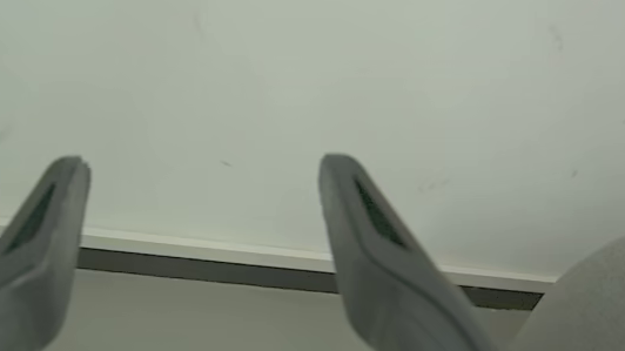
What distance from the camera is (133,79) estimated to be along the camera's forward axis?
61.8 cm

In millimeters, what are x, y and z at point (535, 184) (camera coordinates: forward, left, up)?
(856, -296, -10)

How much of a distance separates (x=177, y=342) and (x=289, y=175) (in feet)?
0.827

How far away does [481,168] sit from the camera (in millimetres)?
816

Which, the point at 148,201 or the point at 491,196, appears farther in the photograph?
the point at 491,196

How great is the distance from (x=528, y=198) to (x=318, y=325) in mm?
338

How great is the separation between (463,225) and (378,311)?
81.1 centimetres

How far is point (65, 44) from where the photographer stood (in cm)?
57.3

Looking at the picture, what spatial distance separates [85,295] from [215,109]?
0.300 metres

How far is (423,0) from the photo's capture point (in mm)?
658

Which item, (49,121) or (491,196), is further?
(491,196)

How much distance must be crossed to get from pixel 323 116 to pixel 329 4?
140 mm

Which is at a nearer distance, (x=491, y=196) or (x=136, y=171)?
(x=136, y=171)

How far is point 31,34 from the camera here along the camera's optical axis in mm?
557

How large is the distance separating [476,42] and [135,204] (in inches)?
17.92

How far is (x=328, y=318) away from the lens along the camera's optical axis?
2.757ft

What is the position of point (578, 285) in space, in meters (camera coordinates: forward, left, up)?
(0.645, -0.261, -0.109)

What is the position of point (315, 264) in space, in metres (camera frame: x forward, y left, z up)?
(0.825, -0.001, -0.123)

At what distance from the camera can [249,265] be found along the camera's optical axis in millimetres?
806

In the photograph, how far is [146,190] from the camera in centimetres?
70.4

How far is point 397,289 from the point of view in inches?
3.13

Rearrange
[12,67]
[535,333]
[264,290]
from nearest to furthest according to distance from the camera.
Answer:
[12,67], [535,333], [264,290]

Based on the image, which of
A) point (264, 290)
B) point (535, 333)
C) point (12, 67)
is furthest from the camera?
point (264, 290)
